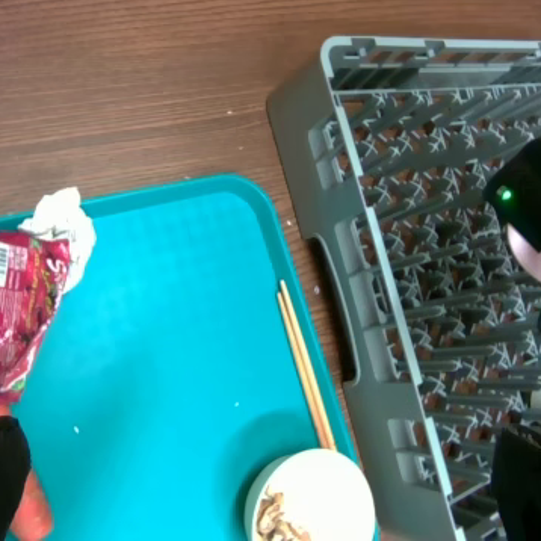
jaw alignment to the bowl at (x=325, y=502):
Right 60 millimetres / down 324 millimetres.
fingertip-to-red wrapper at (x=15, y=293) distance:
335 millimetres.
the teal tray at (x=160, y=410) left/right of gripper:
Left.
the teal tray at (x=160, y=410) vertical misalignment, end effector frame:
Down 225 millimetres.
